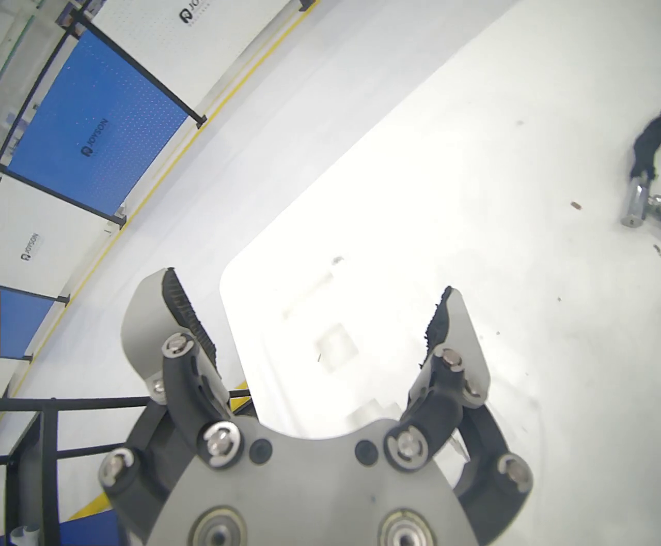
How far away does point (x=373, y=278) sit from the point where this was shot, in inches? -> 12.3 inches.
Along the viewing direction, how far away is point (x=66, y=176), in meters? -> 2.108 meters.
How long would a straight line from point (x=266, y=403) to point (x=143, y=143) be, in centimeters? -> 286.8 centimeters.
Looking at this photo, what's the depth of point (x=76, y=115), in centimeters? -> 184.2 centimeters.
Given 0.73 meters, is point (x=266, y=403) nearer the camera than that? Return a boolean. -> True
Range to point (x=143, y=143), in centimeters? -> 224.1 centimeters.
